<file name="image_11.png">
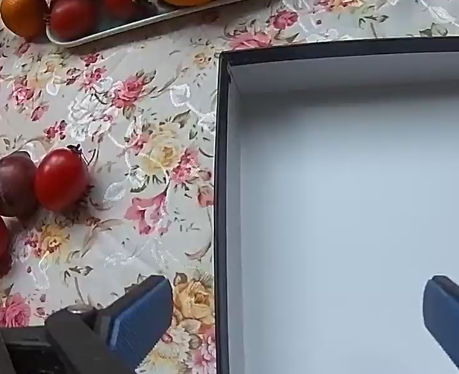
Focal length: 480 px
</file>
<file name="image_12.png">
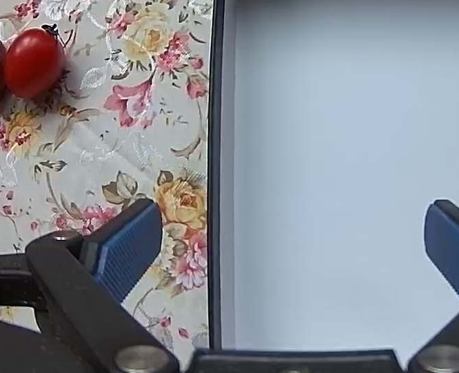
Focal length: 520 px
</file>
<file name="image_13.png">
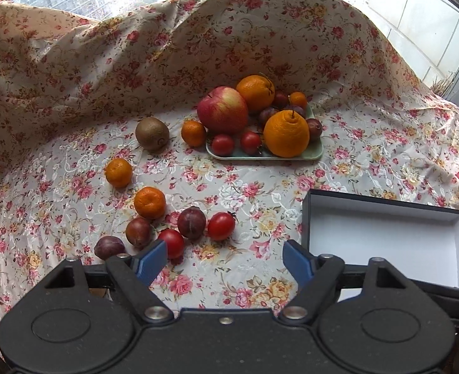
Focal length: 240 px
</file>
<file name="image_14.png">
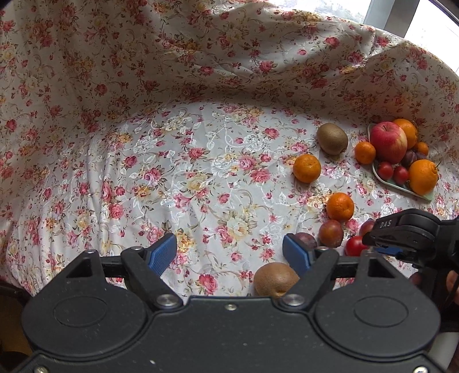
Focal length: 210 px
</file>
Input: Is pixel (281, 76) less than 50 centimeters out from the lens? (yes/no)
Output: yes
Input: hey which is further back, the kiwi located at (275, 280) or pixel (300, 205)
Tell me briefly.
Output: It's pixel (300, 205).
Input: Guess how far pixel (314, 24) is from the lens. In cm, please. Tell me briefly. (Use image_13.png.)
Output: Around 31.9 centimeters.
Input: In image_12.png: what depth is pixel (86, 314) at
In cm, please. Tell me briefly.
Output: I'd estimate 7.7 centimeters.
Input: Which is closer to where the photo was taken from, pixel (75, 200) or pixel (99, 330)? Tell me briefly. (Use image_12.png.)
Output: Closer: pixel (99, 330)
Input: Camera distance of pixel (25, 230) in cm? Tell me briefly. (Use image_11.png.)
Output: The depth is 28.2 centimeters.
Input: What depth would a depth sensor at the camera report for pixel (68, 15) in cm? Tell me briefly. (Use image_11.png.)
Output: Approximately 31.0 centimeters.
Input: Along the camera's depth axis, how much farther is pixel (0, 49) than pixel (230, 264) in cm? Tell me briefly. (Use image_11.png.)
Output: Estimated 12.6 centimeters.
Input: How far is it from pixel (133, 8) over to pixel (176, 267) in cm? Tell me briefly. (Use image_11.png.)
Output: Somewhere around 17.8 centimeters.
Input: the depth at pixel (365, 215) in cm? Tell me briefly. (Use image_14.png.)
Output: Roughly 29.5 centimeters.
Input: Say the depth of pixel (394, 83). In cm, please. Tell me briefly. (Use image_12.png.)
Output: It's roughly 23.3 centimeters from the lens.
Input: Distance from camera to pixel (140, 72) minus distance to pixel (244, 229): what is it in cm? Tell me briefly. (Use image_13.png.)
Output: By about 5.4 centimeters.
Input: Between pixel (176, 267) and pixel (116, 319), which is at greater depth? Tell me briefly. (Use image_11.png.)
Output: I think pixel (176, 267).
